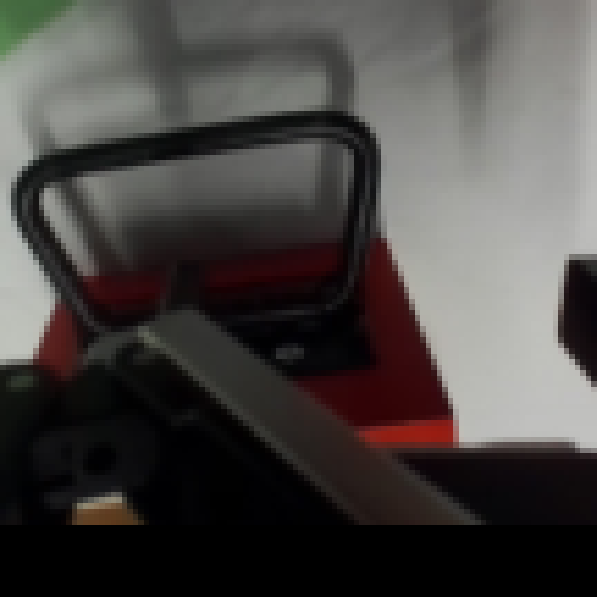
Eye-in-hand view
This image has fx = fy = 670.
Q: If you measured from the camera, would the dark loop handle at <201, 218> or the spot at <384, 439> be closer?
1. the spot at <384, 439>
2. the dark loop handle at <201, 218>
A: 1
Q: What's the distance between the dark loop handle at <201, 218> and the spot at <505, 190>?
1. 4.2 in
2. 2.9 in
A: 1
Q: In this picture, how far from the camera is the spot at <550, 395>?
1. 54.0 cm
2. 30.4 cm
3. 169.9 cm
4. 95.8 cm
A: 2
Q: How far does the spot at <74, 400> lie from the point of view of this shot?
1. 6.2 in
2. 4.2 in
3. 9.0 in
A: 2
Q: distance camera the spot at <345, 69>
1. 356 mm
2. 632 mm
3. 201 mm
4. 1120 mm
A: 3
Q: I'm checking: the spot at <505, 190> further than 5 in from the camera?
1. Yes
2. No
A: 1
